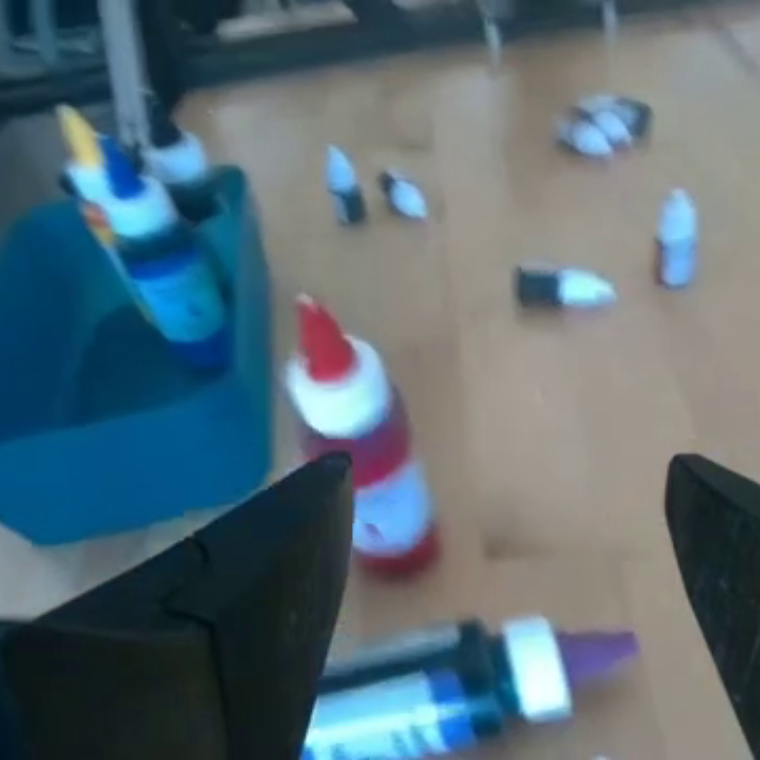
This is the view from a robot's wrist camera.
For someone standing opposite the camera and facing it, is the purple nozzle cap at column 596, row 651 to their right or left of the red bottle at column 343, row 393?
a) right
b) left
b
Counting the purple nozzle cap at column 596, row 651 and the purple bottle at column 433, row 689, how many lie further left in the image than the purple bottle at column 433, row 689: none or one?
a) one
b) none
b
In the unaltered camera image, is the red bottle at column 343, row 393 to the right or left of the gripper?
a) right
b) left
b
